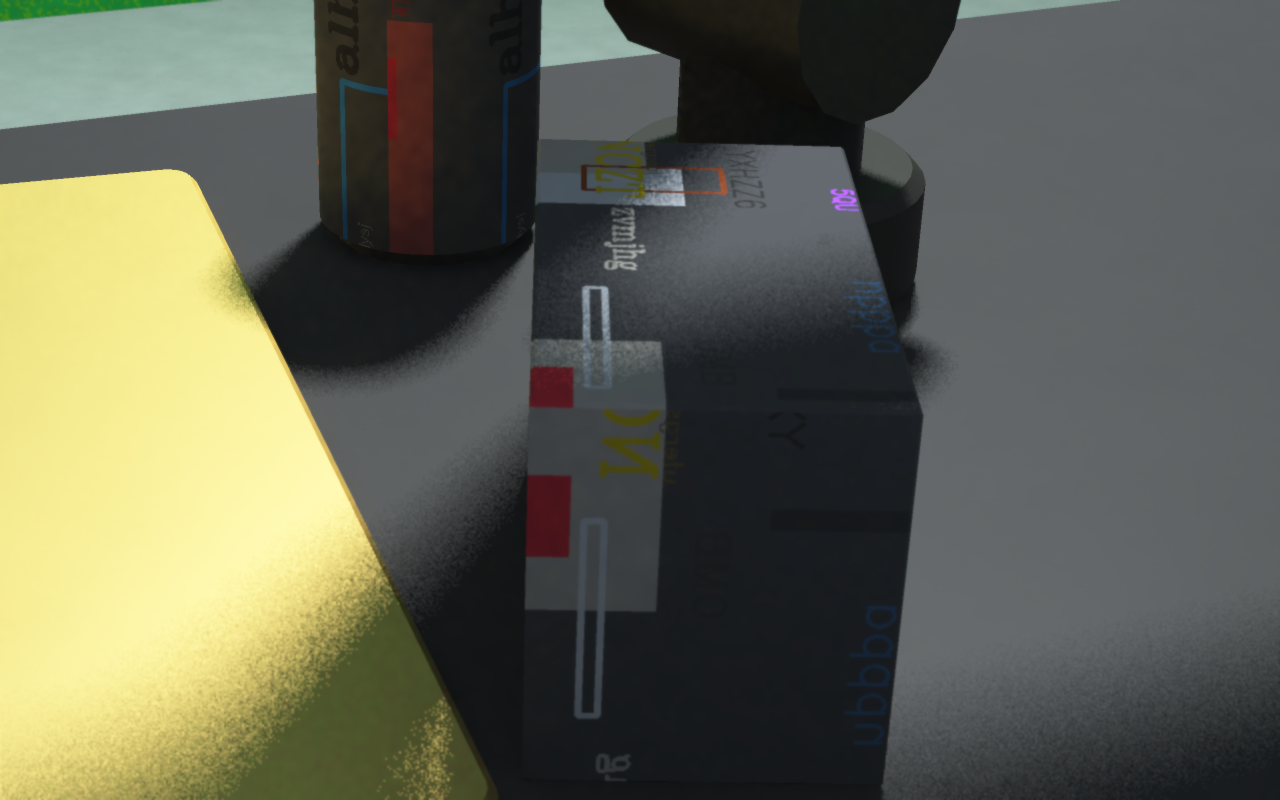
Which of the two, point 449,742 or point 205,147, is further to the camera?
point 205,147

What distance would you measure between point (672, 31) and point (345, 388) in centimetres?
13.2

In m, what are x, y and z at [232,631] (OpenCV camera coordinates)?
(-0.083, 0.047, 0.458)

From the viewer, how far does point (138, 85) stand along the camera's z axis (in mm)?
3366

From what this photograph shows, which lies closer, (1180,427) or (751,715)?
(751,715)

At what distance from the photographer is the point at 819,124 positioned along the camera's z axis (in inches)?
24.11

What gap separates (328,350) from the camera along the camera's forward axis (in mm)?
600

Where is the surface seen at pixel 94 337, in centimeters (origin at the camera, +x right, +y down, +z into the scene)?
(-13.9, -1.6, 57.4)

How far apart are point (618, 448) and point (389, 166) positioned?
0.25 meters

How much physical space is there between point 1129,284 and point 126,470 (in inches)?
11.86

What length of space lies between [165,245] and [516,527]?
16.4 centimetres

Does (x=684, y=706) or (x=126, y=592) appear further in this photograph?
(x=126, y=592)

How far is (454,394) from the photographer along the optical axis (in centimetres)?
58.0

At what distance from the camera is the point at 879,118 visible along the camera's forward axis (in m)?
0.78

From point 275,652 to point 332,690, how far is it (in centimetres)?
1.8

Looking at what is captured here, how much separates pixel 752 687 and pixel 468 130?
0.25 meters

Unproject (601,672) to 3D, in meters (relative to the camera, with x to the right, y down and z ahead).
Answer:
(-0.007, 0.051, 0.425)

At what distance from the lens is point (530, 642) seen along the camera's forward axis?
422mm

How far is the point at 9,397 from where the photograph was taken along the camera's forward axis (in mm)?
544

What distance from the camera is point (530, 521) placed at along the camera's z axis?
410mm

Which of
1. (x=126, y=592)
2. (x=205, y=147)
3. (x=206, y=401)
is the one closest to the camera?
(x=126, y=592)

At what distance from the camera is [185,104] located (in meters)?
3.30

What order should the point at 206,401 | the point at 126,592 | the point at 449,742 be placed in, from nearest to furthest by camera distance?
the point at 449,742 < the point at 126,592 < the point at 206,401
